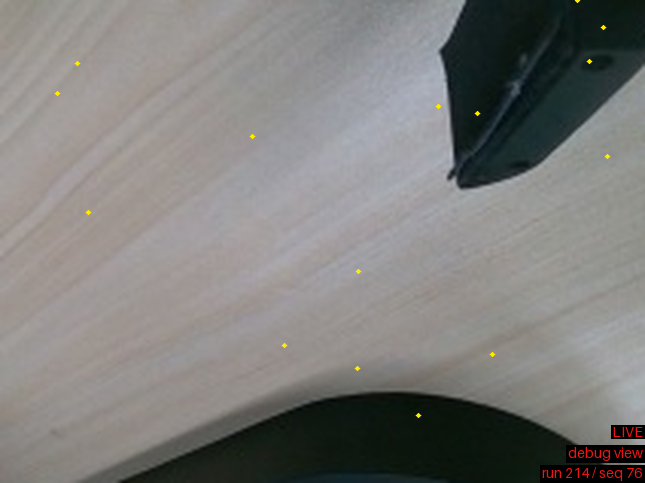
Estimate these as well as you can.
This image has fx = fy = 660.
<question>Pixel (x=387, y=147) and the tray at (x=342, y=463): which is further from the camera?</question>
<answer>the tray at (x=342, y=463)</answer>
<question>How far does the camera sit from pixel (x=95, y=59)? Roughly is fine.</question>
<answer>162 millimeters</answer>
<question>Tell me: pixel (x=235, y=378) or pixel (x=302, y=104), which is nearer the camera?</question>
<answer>pixel (x=302, y=104)</answer>
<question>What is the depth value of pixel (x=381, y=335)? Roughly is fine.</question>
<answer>194 millimeters</answer>
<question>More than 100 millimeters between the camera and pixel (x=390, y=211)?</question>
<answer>yes</answer>
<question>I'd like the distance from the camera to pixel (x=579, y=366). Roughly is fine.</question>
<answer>186 millimeters</answer>
